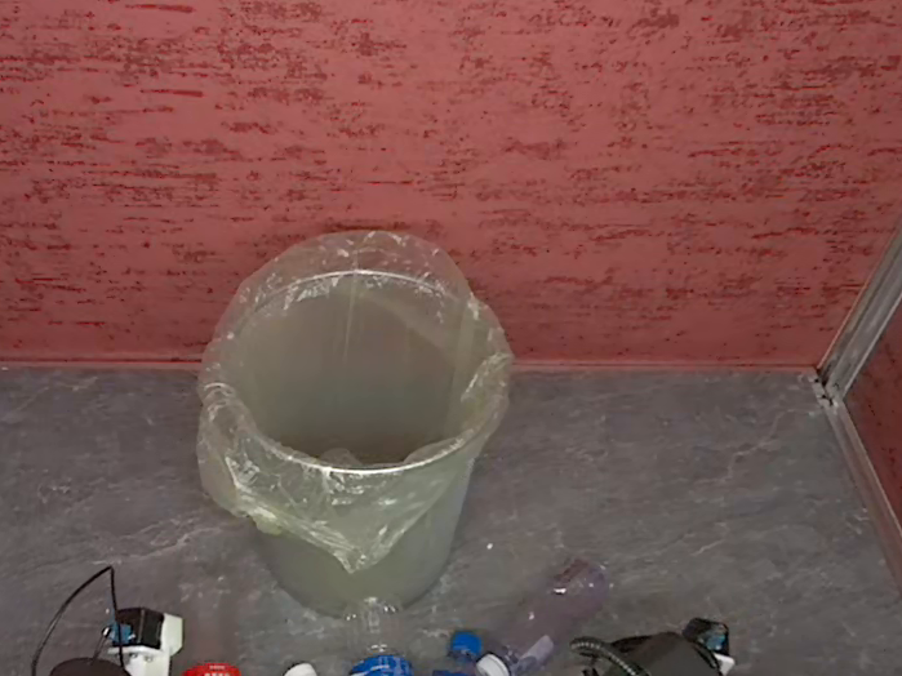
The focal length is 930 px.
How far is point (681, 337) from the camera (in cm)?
123.0
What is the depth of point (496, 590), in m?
1.031
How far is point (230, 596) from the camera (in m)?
1.011
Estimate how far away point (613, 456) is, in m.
1.156
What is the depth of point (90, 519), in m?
1.100
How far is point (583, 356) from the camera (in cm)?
126.2
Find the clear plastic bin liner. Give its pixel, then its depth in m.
(346, 373), 1.006 m
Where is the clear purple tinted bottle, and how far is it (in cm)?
(576, 596), 100.7 cm
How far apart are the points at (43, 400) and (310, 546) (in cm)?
55.8
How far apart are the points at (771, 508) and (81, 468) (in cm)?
82.7
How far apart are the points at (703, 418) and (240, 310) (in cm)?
64.5
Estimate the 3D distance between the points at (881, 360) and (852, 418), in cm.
9.9
